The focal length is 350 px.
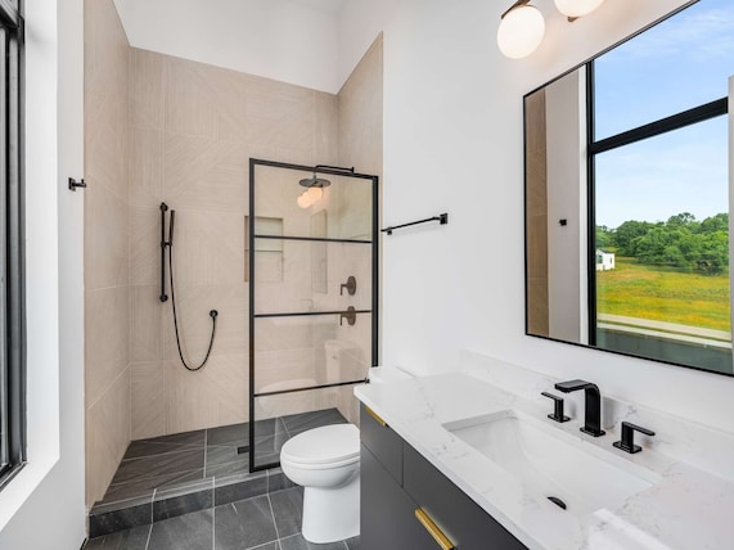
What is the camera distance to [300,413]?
2274mm

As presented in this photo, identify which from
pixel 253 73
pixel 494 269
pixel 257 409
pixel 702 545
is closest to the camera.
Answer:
pixel 702 545

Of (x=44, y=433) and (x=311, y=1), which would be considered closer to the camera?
(x=44, y=433)

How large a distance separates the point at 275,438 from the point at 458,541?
1.66 m

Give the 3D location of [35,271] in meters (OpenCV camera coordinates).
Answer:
(-1.28, -0.01, 1.39)

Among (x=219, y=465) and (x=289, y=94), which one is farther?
(x=289, y=94)

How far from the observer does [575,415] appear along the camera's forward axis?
3.41ft

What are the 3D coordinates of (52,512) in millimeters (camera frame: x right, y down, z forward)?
(-1182, 892, 1343)

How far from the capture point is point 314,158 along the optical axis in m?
3.02

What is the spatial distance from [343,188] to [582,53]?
58.9 inches

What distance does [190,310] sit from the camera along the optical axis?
264cm

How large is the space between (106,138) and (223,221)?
888 mm

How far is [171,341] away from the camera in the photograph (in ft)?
8.51

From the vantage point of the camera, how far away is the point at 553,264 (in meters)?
1.14

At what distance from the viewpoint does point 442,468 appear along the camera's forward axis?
2.64 ft

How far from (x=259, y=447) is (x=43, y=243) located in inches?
60.0

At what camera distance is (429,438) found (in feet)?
2.99

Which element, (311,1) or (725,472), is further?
(311,1)

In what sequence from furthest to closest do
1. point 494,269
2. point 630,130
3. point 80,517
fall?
point 80,517
point 494,269
point 630,130

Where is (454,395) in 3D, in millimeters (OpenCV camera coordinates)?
(311, 425, 1240)

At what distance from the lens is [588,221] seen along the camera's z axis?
1047mm

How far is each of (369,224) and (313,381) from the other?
3.59 ft

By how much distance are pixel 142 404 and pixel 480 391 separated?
2.40 m
